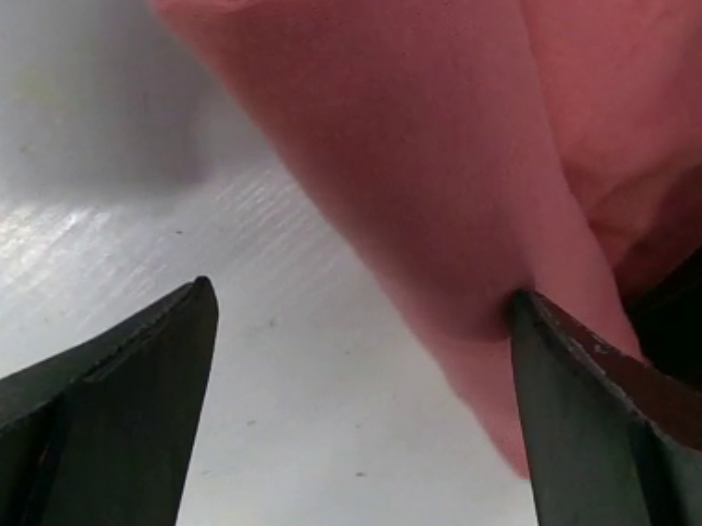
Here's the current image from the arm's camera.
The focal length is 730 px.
Q: Guess how far pixel (638, 391) is from the lens. (Unit: inches) No need to be exact. Reply in plain English.
A: It's roughly 4 inches from the lens.
Q: Find the depth of pixel (154, 467). (Unit: inches) No need to be exact. Reply in plain English.
A: Close to 5 inches.
Q: Find the distance between pixel (89, 123) and the camera. (Unit: inches) No need to be exact. Reply in plain English.
A: Estimated at 6 inches.
Q: Is the gap between the camera and pixel (195, 406) smaller than 4 inches? Yes or no?
A: no
Q: Camera distance of pixel (412, 206)? (Unit: inches) No need to be exact. Reply in plain English.
A: That's 6 inches.
Q: does pixel (447, 132) sit further than 9 inches away from the lens
Yes or no?
A: no
Q: Less than 10 inches from the camera: is that where pixel (519, 291) is? Yes or no?
A: yes
